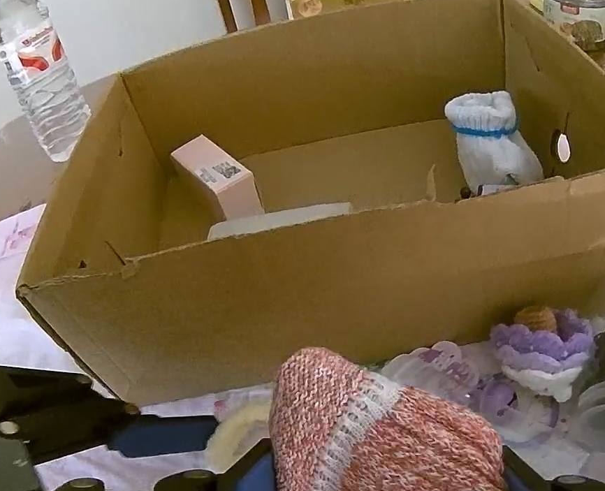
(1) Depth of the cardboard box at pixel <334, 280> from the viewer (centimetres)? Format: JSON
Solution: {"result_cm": 20.4}
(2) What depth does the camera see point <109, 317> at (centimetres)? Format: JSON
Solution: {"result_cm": 21.4}
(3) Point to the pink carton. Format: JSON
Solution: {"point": [216, 175]}
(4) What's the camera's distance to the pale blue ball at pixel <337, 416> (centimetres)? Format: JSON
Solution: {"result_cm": null}
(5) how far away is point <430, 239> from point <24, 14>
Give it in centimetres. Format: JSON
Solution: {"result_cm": 46.4}
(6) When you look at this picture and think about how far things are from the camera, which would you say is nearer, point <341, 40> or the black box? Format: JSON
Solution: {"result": null}
